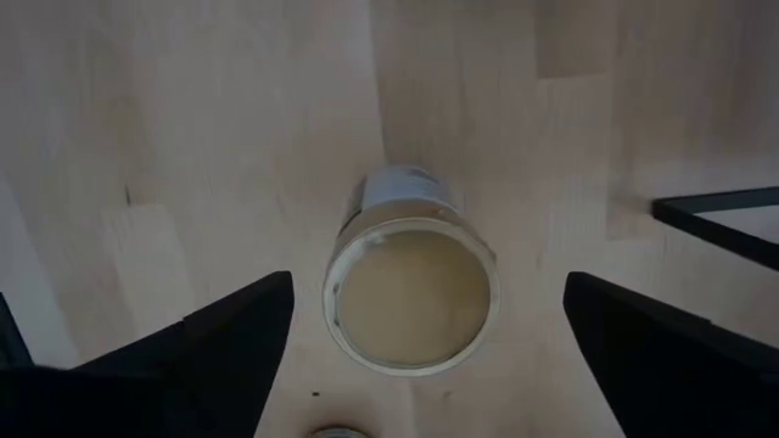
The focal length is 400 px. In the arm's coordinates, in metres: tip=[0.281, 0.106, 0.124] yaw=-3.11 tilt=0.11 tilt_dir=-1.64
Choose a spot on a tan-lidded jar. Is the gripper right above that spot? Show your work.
Tan-lidded jar: at (412, 292)
Spot straight below the gripper: (425, 269)
Offset right in the picture ~ -0.004 m
Offset up in the picture ~ -0.008 m
Picture right, in the arm's axes = (cos(yaw), sin(yaw)) = (cos(-3.11), sin(-3.11)) = (-1.000, -0.032)
Picture up, in the arm's axes = (-sin(yaw), cos(yaw)) = (0.032, -1.000)
Move = offset right * picture right + offset up * picture up = -0.004 * (-1.000, -0.032) + (-0.008) * (0.032, -1.000) = (0.004, 0.008) m
Target = tip + move = (0.281, 0.106) + (0.004, 0.008) = (0.285, 0.114) m
Length of the move = sqrt(0.004**2 + 0.008**2) = 0.009 m
Lined up (within 0.02 m)? 0.009 < 0.02, so yes
